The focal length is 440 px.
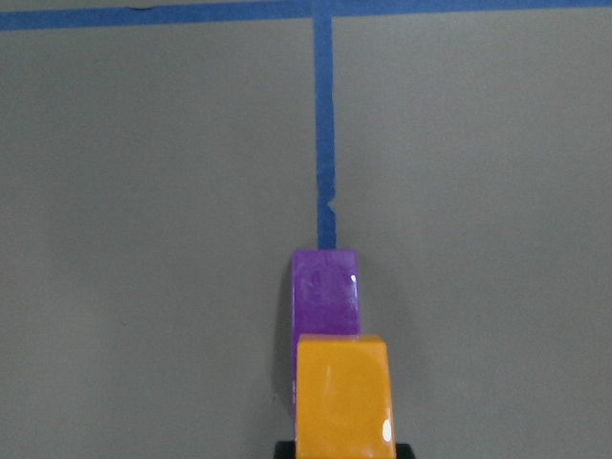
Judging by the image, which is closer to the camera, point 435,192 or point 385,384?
point 385,384

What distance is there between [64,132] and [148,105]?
1.89 inches

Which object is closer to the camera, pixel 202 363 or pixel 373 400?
pixel 373 400

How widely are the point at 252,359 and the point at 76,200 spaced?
0.13 metres

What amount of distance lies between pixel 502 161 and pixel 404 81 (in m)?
0.07

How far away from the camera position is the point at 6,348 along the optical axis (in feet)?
0.78

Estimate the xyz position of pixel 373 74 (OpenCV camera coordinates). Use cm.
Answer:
(3.5, -8.1, 23.4)

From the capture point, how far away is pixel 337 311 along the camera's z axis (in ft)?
0.67

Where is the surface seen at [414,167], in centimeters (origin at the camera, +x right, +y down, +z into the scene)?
(5.6, -3.2, 23.3)

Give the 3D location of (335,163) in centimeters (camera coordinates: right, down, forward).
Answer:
(1.5, -3.4, 23.4)

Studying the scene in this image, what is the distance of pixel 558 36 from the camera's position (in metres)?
0.23

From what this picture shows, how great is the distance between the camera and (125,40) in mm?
237

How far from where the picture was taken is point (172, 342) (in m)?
0.23

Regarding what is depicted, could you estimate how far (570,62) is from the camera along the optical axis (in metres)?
0.23

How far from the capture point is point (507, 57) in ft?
0.76

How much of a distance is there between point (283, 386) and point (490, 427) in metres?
0.11

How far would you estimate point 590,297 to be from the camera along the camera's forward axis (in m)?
0.23

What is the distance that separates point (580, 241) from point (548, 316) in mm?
42

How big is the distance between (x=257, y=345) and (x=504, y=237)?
0.14 m

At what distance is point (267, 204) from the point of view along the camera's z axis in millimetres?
234
